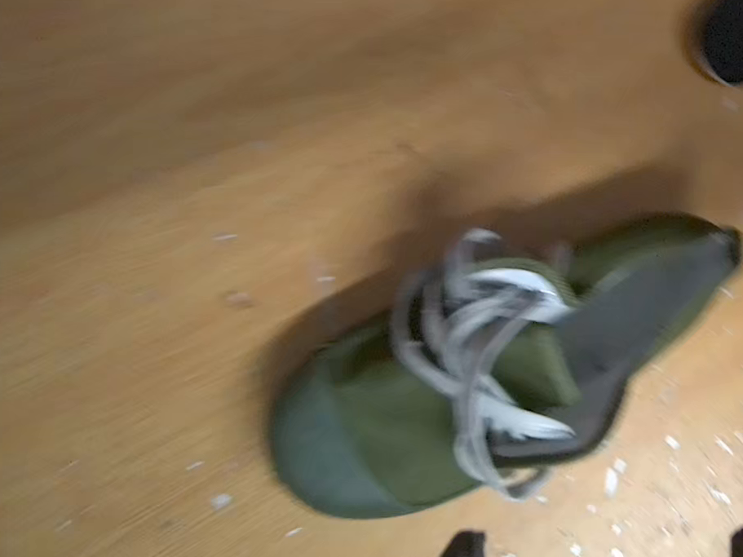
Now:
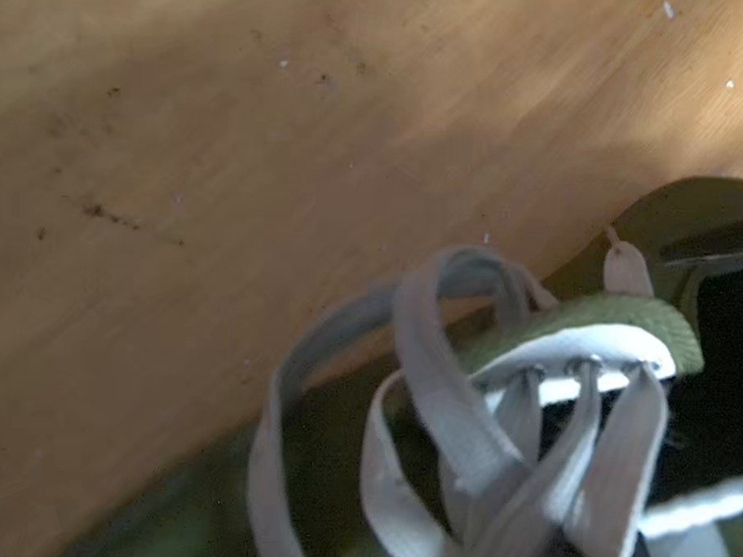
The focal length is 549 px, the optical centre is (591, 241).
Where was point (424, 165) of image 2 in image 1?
[562, 162]
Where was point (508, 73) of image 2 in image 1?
[620, 122]
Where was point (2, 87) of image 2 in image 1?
[383, 79]
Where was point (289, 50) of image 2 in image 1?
[508, 86]
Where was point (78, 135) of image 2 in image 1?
[407, 108]
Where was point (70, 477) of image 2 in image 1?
[370, 267]
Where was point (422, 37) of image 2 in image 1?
[577, 92]
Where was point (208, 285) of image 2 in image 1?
[445, 195]
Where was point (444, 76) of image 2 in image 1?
[584, 116]
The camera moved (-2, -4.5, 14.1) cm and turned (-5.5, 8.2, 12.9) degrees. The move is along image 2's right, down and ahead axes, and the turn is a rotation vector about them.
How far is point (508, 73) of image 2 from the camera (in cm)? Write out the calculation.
In image 1: (620, 122)
Lens distortion: small, but non-square pixels can throw off triangulation
Estimated depth ≈ 22.7 cm
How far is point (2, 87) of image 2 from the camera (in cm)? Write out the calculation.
In image 1: (383, 79)
Lens distortion: small, but non-square pixels can throw off triangulation
Estimated depth ≈ 16.0 cm
